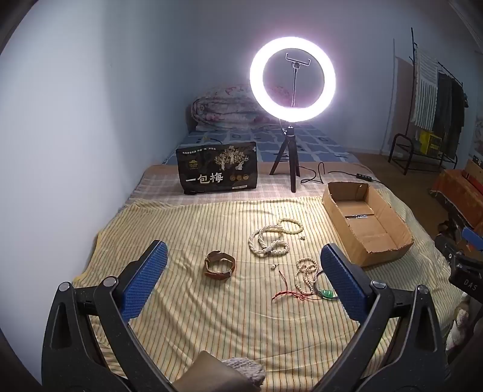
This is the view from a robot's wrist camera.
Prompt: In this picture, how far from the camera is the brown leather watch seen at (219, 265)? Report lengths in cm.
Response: The brown leather watch seen at (219, 265) is at a depth of 34.6 cm.

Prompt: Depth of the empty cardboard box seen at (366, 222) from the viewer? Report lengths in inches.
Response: The z-distance from the camera to the empty cardboard box seen at (366, 222) is 16.6 in.

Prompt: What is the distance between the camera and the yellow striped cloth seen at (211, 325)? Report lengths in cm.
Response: The camera sees the yellow striped cloth seen at (211, 325) at a depth of 24.2 cm.

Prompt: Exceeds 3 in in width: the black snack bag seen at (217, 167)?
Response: Yes.

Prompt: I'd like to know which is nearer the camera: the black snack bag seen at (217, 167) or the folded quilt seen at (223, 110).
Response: Checking the black snack bag seen at (217, 167) against the folded quilt seen at (223, 110), the one with less depth is the black snack bag.

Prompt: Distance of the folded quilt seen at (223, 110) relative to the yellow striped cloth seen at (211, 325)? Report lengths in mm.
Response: Taking depth into account, the yellow striped cloth seen at (211, 325) and the folded quilt seen at (223, 110) are 1227 mm apart.

